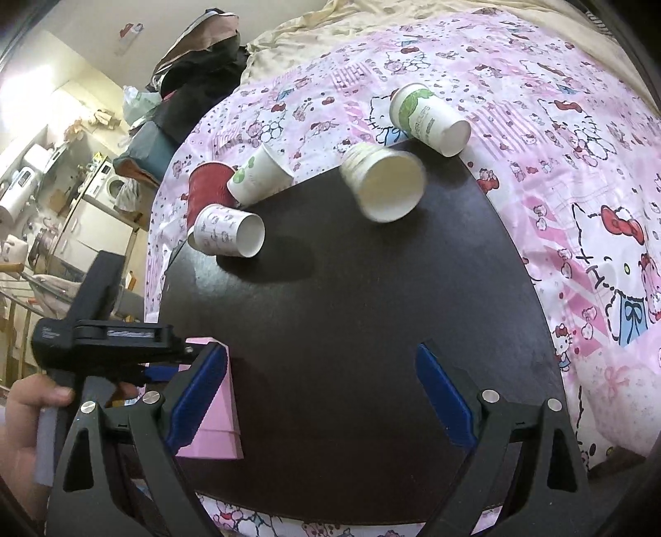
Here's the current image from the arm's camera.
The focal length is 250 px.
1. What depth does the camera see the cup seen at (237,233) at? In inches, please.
10.8
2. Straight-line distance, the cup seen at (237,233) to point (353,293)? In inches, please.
5.7
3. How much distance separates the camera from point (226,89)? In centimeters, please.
85.5
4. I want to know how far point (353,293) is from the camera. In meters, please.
0.234
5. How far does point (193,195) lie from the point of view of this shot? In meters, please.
0.340
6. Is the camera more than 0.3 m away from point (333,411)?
no
